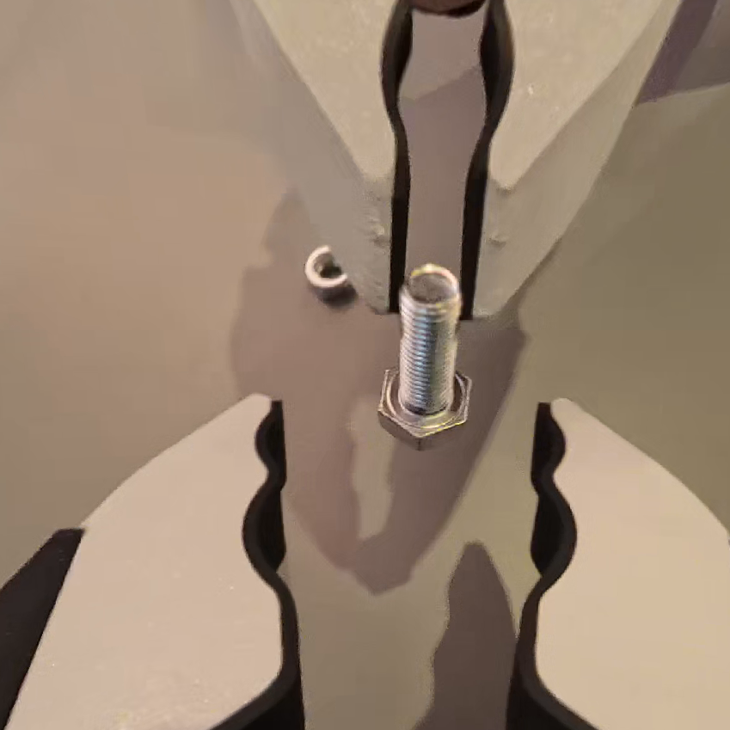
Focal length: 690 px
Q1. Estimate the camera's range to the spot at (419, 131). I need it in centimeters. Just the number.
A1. 27.9

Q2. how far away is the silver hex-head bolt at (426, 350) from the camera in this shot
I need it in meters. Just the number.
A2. 0.112

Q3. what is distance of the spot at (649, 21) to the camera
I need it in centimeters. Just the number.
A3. 9.7

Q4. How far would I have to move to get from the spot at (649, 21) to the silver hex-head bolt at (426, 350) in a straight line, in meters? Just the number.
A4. 0.054

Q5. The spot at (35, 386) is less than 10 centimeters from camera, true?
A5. no

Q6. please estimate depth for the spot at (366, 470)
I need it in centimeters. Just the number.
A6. 21.9

